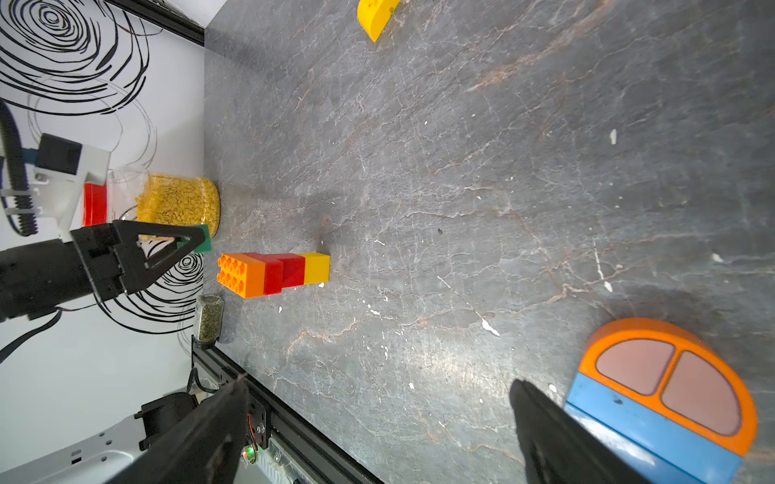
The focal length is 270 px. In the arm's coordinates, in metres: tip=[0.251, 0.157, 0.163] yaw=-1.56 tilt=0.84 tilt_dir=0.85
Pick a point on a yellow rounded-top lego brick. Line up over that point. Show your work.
Yellow rounded-top lego brick: at (375, 24)
Spot straight below the gripper: (507, 320)
Offset right in the picture ≈ -0.120 m
Offset up in the picture ≈ 0.277 m
Picture right, in the arm's axes = (cos(yaw), sin(yaw)) = (cos(-1.56), sin(-1.56)) = (0.011, -1.000)
Picture up, in the arm's axes = (-sin(yaw), cos(yaw)) = (1.000, 0.011)
Move = offset right · picture right + offset up · picture up = -0.120 · (0.011, -1.000) + 0.277 · (1.000, 0.011) = (0.276, 0.123) m
New position = tip + move = (0.251, 0.157) + (0.276, 0.123) = (0.527, 0.280) m
Length of the move = √(0.276² + 0.123²) = 0.302 m
Lined up to begin with (within 0.02 m)? 0.302 ≥ 0.02, so no
